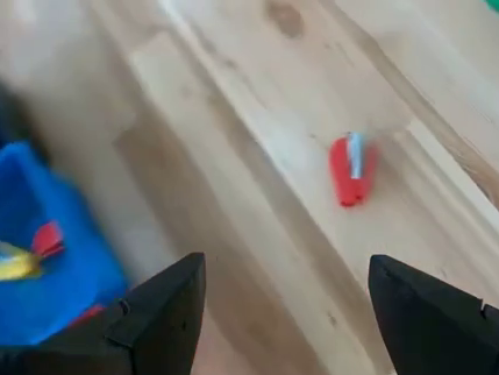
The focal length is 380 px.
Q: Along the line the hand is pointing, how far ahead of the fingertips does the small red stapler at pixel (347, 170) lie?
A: Roughly 12.9 cm ahead of the tips.
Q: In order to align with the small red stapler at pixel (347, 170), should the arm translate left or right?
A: For the small red stapler at pixel (347, 170), it's right.
